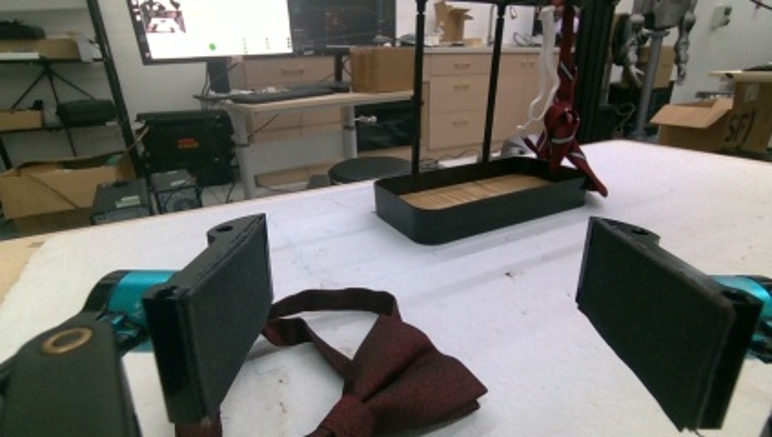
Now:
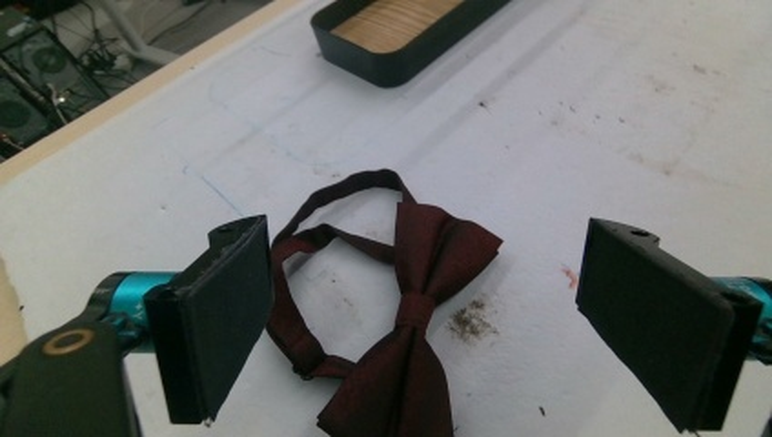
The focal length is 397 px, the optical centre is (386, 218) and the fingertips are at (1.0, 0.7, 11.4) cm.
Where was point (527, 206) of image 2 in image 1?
[530, 371]
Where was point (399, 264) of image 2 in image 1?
[352, 368]
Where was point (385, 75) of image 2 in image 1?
[421, 232]
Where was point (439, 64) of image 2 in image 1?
[477, 239]
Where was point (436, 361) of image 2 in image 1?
out of view
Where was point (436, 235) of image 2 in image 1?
[407, 359]
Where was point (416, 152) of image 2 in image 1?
[425, 294]
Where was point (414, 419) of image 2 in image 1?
out of view
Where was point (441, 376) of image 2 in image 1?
out of view
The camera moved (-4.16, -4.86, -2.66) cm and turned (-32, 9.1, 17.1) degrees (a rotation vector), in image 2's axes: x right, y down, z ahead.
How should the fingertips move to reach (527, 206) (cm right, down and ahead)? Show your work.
In image 1: (530, 371)
Lens distortion: small
With the camera's turn undone = (530, 371) rotated by (32, -9.1, -17.1) degrees = (462, 106)
Parallax in y = 106 − 206 = -100 px
Pixels from centre = 106 − 218 = -112 px
Depth = (focal length × move down − pixels from centre × move ahead) / parallax = (397 × (-4.86) − (-112) × (-2.66)) / (-100) = (-1929.42 − 297.92) / (-100) = -2227.34 / (-100) = 22.3 cm
Right of the camera = (x − centre x) × depth / focal length = (527 − 386) × 22.3 / 397 = 7.9 cm
Down from the camera = (y − centre y) × depth / focal length = (206 − 218) × 22.3 / 397 = -0.7 cm
Offset = (right, down, depth) − fingertips = (7.9, -0.7, 22.3) − (1.0, 0.7, 11.4) = (6.9, -1.4, 10.9) cm
Between the fingers? no
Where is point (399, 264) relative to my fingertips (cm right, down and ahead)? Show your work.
In image 1: (352, 368)
Lens distortion: small
With the camera's turn undone = (352, 368) rotated by (32, -9.1, -17.1) degrees = (302, 155)
Parallax in y = 155 − 264 = -109 px
Pixels from centre = 155 − 218 = -63 px
Depth = (focal length × move down − pixels from centre × move ahead) / parallax = (397 × (-4.86) − (-63) × (-2.66)) / (-109) = (-1929.42 − 167.58) / (-109) = -2097 / (-109) = 19.2 cm
Right of the camera = (x − centre x) × depth / focal length = (399 − 386) × 19.2 / 397 = 0.6 cm
Down from the camera = (y − centre y) × depth / focal length = (264 − 218) × 19.2 / 397 = 2.2 cm
Offset = (right, down, depth) − fingertips = (0.6, 2.2, 19.2) − (1.0, 0.7, 11.4) = (-0.4, 1.5, 7.8) cm
Between the fingers? no
